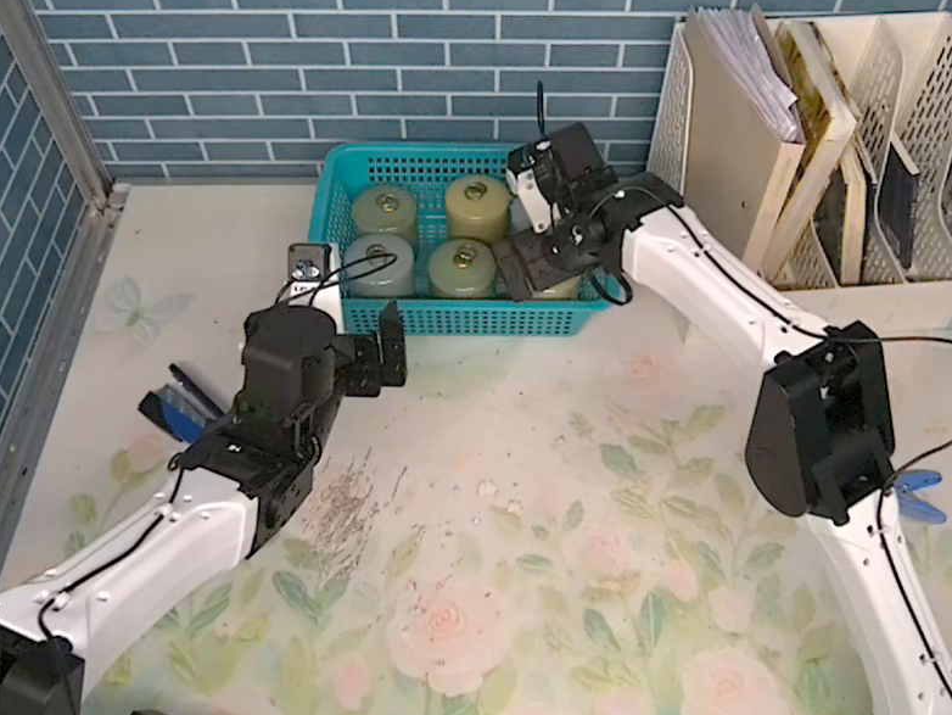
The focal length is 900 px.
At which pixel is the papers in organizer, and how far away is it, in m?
(740, 40), 0.963 m
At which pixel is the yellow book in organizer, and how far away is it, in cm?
(815, 119), 94.4 cm
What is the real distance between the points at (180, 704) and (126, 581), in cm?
40.0
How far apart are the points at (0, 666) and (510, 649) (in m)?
0.503
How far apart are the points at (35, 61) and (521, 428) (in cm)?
73.3
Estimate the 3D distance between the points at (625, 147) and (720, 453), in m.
0.457
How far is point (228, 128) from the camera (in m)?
1.201
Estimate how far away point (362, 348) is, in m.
0.771
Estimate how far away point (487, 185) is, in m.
1.106
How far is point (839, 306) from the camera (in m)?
1.039
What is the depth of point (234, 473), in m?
0.623
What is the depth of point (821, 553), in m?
0.668
